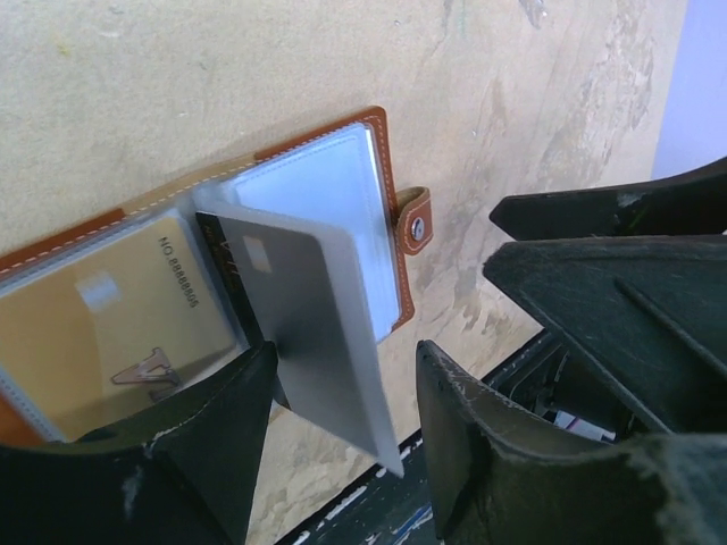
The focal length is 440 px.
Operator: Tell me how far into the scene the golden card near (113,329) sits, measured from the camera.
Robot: 0.125 meters
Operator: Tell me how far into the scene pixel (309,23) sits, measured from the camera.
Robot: 0.152 meters
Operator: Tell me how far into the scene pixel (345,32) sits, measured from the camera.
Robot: 0.164 meters
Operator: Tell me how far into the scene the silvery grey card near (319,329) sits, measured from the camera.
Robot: 0.122 meters
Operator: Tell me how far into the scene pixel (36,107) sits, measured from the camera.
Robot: 0.105 meters
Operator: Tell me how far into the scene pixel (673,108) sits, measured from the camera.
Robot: 0.523 meters
